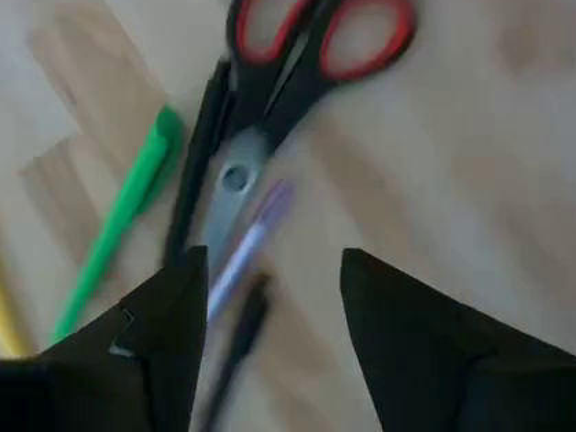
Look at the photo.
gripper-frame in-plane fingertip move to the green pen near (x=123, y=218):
Left by 2.5 inches, down by 1.2 inches.
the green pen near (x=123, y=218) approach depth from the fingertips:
3.9 inches.
